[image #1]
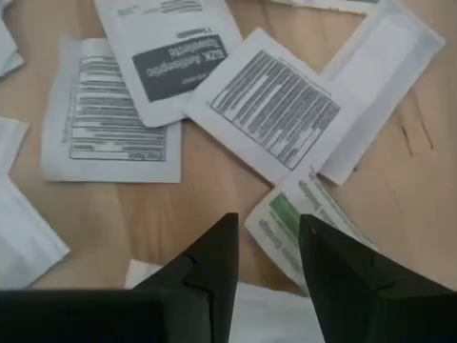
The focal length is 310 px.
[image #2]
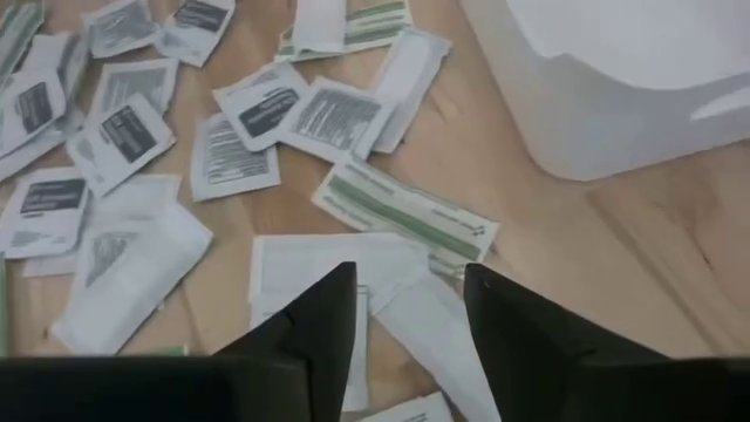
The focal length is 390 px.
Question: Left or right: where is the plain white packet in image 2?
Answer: left

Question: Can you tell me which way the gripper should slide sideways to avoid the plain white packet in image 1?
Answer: left

